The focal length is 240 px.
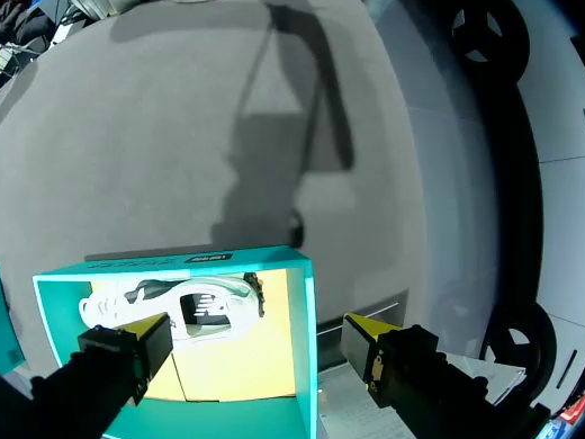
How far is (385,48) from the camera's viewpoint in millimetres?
407

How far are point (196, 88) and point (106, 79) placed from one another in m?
0.22

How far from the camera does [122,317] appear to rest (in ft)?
0.80

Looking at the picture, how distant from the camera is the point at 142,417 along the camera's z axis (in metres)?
0.25

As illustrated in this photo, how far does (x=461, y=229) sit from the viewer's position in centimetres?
43.6

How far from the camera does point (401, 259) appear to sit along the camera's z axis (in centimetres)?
40.1

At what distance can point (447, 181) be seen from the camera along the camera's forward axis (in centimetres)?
42.7

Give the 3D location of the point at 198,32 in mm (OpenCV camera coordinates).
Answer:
(-172, -379, 337)

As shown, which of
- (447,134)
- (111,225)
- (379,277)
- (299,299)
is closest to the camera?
(299,299)

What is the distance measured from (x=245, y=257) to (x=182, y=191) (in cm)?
15.8

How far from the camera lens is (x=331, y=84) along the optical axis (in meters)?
0.38

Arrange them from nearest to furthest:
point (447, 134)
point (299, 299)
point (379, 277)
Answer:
1. point (299, 299)
2. point (379, 277)
3. point (447, 134)

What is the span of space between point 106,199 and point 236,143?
24.4cm

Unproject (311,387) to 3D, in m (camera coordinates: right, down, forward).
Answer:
(0.027, 0.196, 0.229)

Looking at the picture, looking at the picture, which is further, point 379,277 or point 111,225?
point 379,277

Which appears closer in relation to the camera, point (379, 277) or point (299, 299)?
point (299, 299)

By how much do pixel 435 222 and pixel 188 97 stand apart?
0.51 meters

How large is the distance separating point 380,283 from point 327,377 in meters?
0.19

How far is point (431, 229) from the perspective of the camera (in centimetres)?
41.6

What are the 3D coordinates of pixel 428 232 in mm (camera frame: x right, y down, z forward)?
(268, 22, 414)

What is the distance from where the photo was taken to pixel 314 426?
0.23 metres

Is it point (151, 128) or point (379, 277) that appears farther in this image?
point (379, 277)

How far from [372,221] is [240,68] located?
0.35m
